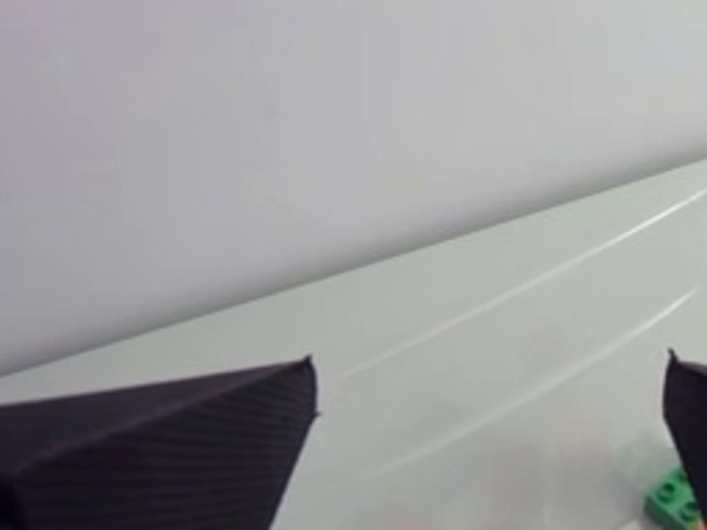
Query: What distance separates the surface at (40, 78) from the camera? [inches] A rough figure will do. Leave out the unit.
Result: 14
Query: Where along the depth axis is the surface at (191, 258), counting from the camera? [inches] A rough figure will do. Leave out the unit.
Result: 18
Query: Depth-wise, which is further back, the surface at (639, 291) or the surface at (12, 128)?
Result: surface at (12, 128)
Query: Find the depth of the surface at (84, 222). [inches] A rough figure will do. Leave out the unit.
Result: 17
